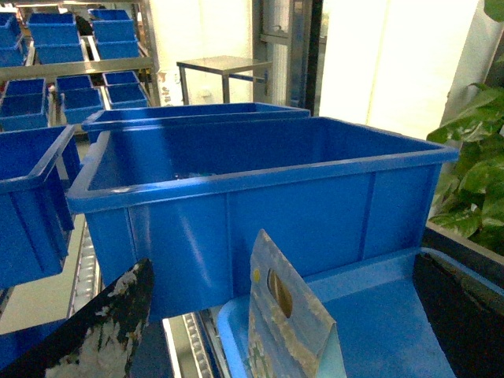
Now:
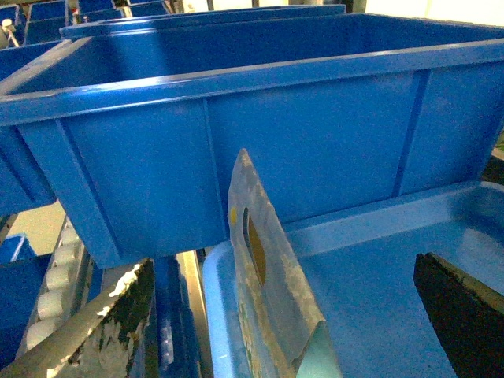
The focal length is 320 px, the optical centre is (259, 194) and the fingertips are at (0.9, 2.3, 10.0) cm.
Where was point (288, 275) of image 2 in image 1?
[311, 304]
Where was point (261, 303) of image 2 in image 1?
[287, 329]
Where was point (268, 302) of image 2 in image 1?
[296, 325]
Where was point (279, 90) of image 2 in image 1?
[279, 186]
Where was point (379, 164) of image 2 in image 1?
[346, 237]
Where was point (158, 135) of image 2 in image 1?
[192, 219]
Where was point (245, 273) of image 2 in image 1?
[270, 313]
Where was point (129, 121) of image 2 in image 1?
[172, 209]
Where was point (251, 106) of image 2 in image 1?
[258, 197]
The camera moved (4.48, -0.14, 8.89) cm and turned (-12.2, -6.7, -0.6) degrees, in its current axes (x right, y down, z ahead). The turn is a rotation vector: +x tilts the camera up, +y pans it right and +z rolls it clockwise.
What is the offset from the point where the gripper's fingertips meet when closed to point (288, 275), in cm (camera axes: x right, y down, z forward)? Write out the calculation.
Same point in image 1: (311, 304)
Lens distortion: small
With the camera's turn undone = (311, 304) rotated by (12.2, 6.7, 0.6) degrees = (346, 234)
Disparity in x = 346 - 288 = 58 px
Pixels from centre = 346 - 259 = 87 px
Depth = (focal length · move right - pixels from centre · move ahead) / disparity = (320 · 4.48 - 87 · 8.89) / 58 = (1433.6 - 773.43) / 58 = 660.17 / 58 = 11.4 cm
Right of the camera = (x - centre x) · depth / focal length = (288 - 259) · 11.4 / 320 = 1.0 cm
Down from the camera = (y - centre y) · depth / focal length = (275 - 194) · 11.4 / 320 = 2.9 cm
From the fingertips = (right, down, depth) - fingertips = (1.0, 2.9, 11.4) - (0.9, 2.3, 10.0) = (0.1, 0.6, 1.4) cm
Would closing now pinch that exact spot? maybe
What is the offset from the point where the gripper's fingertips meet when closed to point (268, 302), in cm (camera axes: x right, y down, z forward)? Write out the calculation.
Same point in image 1: (296, 325)
Lens distortion: small
With the camera's turn undone = (296, 325) rotated by (12.2, 6.7, 0.6) degrees = (330, 253)
Disparity in x = 330 - 268 = 62 px
Pixels from centre = 330 - 259 = 71 px
Depth = (focal length · move right - pixels from centre · move ahead) / disparity = (320 · 4.48 - 71 · 8.89) / 62 = (1433.6 - 631.19) / 62 = 802.41 / 62 = 12.9 cm
Right of the camera = (x - centre x) · depth / focal length = (268 - 259) · 12.9 / 320 = 0.4 cm
Down from the camera = (y - centre y) · depth / focal length = (302 - 194) · 12.9 / 320 = 4.4 cm
From the fingertips = (right, down, depth) - fingertips = (0.4, 4.4, 12.9) - (0.9, 2.3, 10.0) = (-0.5, 2.1, 2.9) cm
Would closing now pinch that exact spot? no
